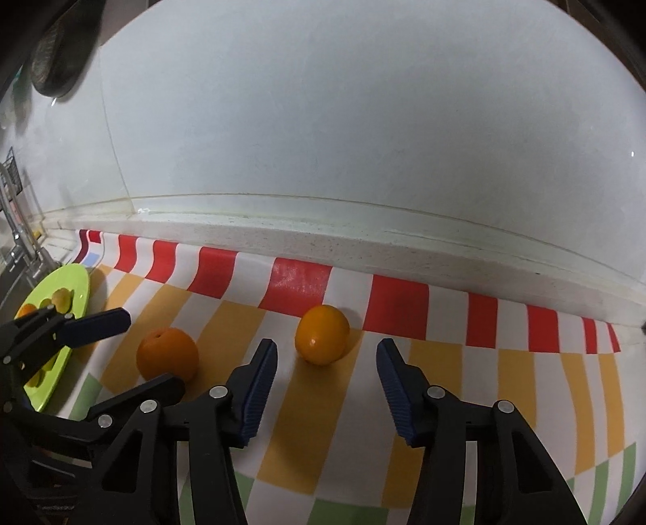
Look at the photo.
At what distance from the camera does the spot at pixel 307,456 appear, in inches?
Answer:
4.2 inches.
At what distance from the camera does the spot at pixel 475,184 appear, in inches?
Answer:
5.1 inches.
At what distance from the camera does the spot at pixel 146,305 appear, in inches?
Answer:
6.9 inches.
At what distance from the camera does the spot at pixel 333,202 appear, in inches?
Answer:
6.5 inches.
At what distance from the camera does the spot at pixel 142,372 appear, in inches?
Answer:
4.4 inches.
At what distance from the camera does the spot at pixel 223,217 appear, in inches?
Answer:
7.3 inches.
